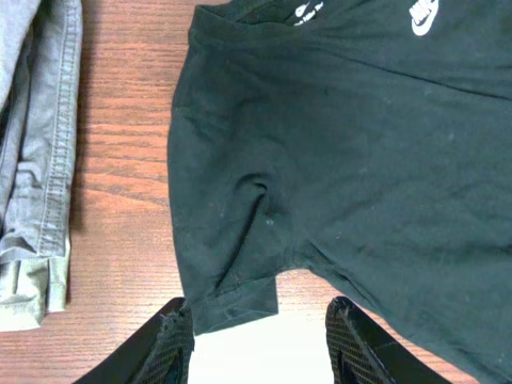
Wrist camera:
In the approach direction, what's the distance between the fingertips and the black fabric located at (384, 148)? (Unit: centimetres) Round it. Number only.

21

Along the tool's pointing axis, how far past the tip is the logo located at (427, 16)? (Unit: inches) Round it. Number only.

11

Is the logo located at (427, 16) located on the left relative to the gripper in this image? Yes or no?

no

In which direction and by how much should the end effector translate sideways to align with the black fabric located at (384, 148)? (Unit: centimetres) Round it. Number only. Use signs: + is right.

11

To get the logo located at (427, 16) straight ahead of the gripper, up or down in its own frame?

up

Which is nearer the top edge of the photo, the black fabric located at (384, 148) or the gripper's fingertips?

the black fabric located at (384, 148)

